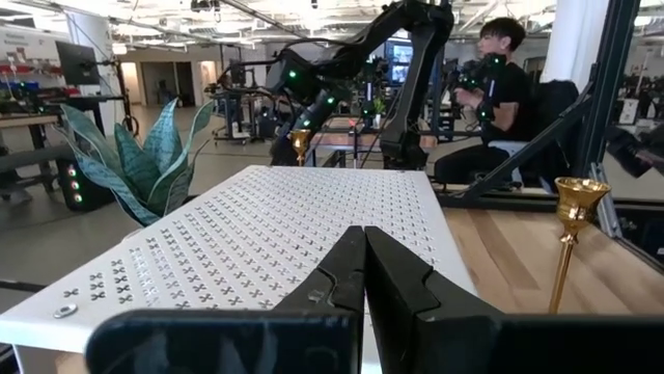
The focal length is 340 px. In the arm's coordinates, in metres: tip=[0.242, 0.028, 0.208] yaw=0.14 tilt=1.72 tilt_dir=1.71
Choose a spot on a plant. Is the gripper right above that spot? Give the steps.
Plant: at (146, 172)
Spot straight below the gripper: below the image
Error right in the image ≈ -0.236 m
Error up in the image ≈ 0.292 m
Image right, in the arm's axes = (cos(yaw), sin(yaw)) = (cos(0.14), sin(0.14)) = (0.990, 0.140)
Image up, in the arm's axes = (-sin(yaw), cos(yaw)) = (-0.140, 0.990)
Move = error right × image right + error up × image up = -0.236 × (0.990, 0.140) + 0.292 × (-0.140, 0.990) = (-0.275, 0.256) m
New position = tip + move = (0.242, 0.028) + (-0.275, 0.256) = (-0.033, 0.284) m
Length of the move = √((-0.275)² + 0.256²) = 0.376 m
Lined up (within 0.02 m)? 0.376 ≥ 0.02, so no
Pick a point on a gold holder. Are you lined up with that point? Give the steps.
Gold holder: at (582, 192)
Spot straight below the gripper: below the image
Error right in the image ≈ 0.158 m
Error up in the image ≈ 0.117 m
Image right, in the arm's axes = (cos(yaw), sin(yaw)) = (cos(0.14), sin(0.14)) = (0.990, 0.140)
Image up, in the arm's axes = (-sin(yaw), cos(yaw)) = (-0.140, 0.990)
Move = error right × image right + error up × image up = 0.158 × (0.990, 0.140) + 0.117 × (-0.140, 0.990) = (0.140, 0.138) m
New position = tip + move = (0.242, 0.028) + (0.140, 0.138) = (0.382, 0.166) m
Length of the move = √(0.140² + 0.138²) = 0.197 m
Lined up (within 0.02 m)? 0.197 ≥ 0.02, so no
